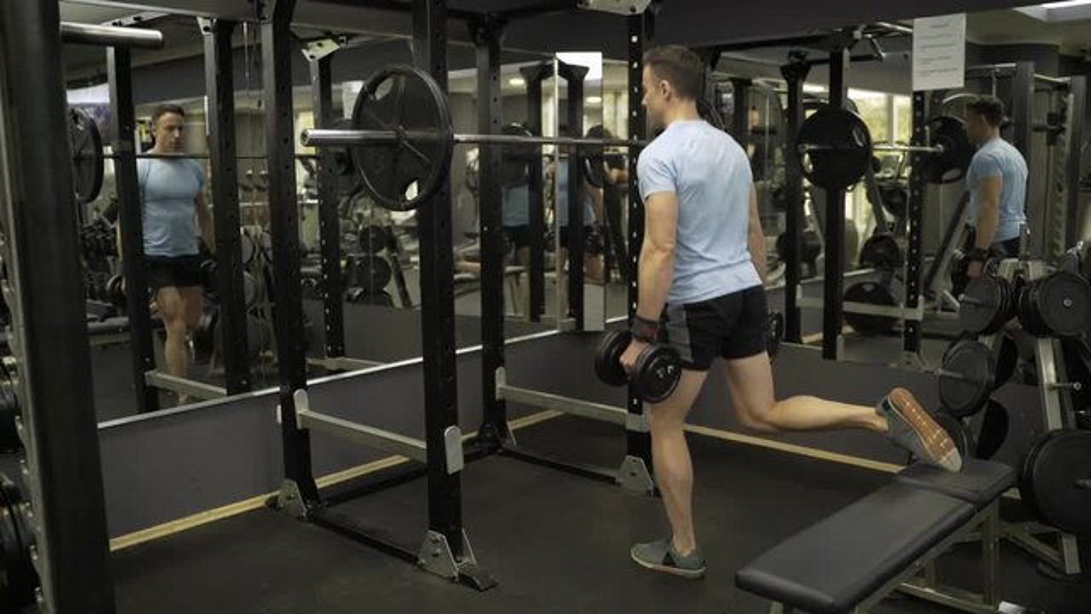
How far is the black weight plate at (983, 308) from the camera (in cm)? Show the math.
Edges: (983, 274), (983, 334)
Actual size ≈ 18.2 cm
Size in the image = 334 - 274 = 60 px
Focal length ≈ 920 px
Depth = focal length × actual size / size in the image = 920 × 18.2 / 60 = 279.1 cm
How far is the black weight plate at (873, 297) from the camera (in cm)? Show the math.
Edges: (870, 281), (870, 335)
Actual size ≈ 26.3 cm
Size in the image = 335 - 281 = 54 px
Depth = focal length × actual size / size in the image = 920 × 26.3 / 54 = 448.1 cm
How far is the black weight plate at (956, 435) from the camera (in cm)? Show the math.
Edges: (939, 410), (974, 457)
Actual size ≈ 16.7 cm
Size in the image = √((974 - 939)² + (457 - 410)²) = 59 px
Depth = focal length × actual size / size in the image = 920 × 16.7 / 59 = 260.4 cm
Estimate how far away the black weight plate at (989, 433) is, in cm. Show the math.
Edges: (999, 402), (984, 459)
Actual size ≈ 19.3 cm
Size in the image = √((999 - 984)² + (459 - 402)²) = 59 px
Depth = focal length × actual size / size in the image = 920 × 19.3 / 59 = 300.9 cm
